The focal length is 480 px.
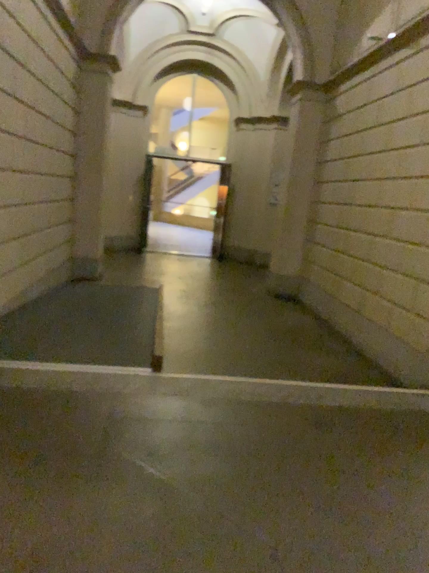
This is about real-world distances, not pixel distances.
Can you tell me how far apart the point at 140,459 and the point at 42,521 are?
0.47 metres

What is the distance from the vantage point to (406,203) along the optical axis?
4211 mm

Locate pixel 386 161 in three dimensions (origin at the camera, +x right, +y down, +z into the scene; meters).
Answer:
(1.67, -1.15, 4.64)

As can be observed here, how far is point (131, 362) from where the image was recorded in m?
3.06

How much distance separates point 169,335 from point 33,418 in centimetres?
261

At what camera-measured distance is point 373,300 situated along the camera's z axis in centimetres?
474

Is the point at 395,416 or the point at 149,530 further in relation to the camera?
the point at 395,416

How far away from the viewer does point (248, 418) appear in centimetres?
231

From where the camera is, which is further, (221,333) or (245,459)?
(221,333)

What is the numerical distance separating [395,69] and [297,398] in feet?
11.7

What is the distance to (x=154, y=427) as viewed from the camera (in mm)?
2135

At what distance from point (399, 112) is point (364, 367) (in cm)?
239

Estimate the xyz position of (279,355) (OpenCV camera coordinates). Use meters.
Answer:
(0.62, 0.72, 4.56)

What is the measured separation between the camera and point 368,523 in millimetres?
1651

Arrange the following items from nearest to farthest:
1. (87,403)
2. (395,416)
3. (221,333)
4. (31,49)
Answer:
(87,403)
(395,416)
(31,49)
(221,333)

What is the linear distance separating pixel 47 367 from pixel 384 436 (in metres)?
1.82

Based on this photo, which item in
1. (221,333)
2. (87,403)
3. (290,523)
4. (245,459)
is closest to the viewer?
(290,523)

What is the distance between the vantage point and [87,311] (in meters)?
4.31

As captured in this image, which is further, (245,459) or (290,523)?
(245,459)

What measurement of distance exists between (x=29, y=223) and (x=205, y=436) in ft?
10.1

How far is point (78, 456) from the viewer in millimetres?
1851

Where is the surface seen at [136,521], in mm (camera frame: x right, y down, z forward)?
(-246, 766, 1526)

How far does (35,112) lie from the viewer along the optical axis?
14.2 feet
